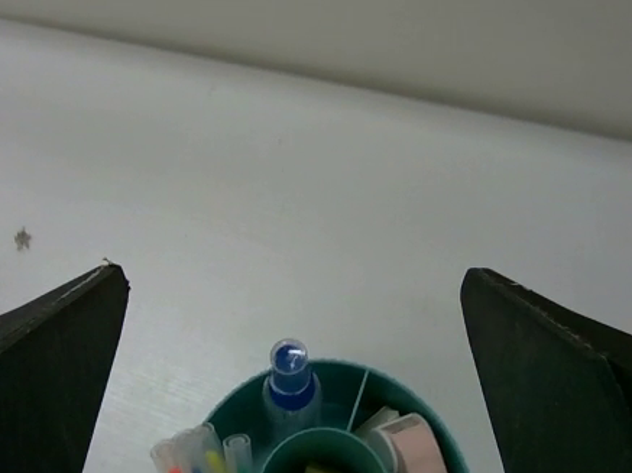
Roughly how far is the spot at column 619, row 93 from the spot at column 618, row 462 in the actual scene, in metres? Roughly 0.498 m in a straight line.
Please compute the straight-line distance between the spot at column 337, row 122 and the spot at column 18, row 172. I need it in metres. roughly 0.305 m
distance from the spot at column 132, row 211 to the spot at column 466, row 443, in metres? Close to 0.321 m.
